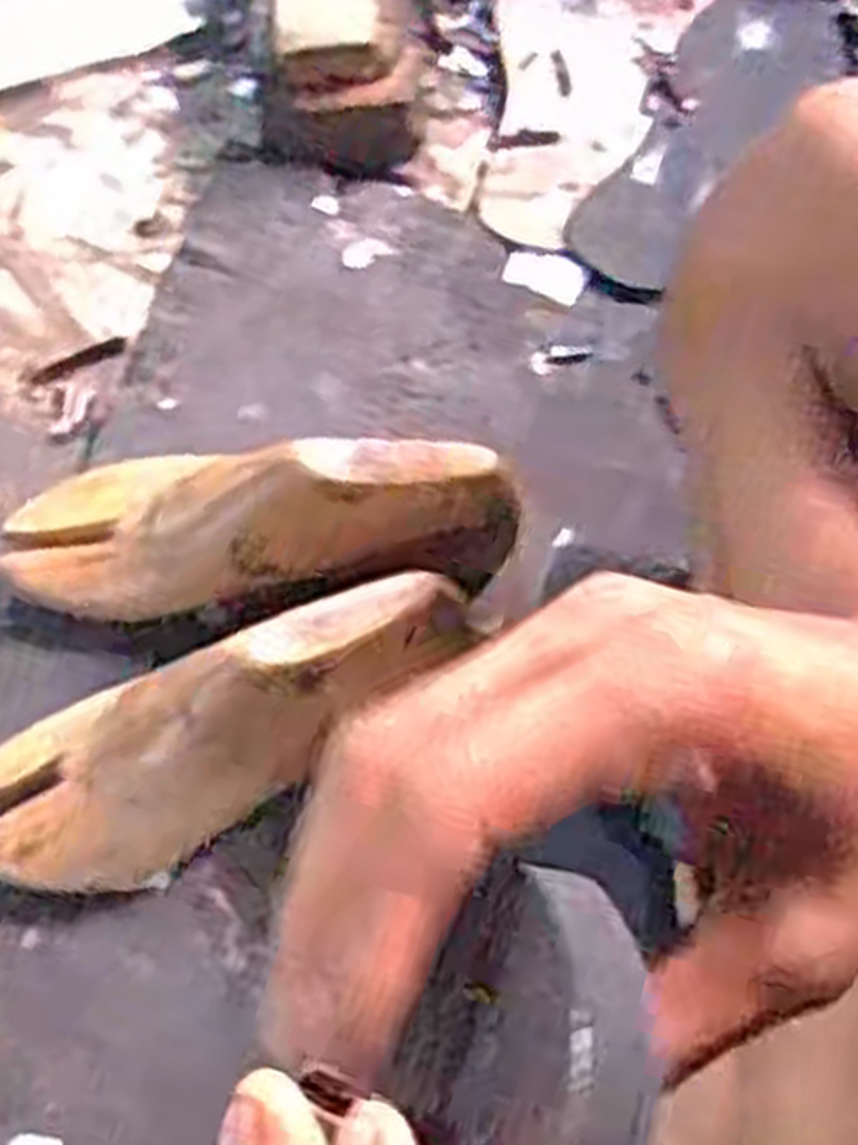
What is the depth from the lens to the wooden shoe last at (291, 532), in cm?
60.1
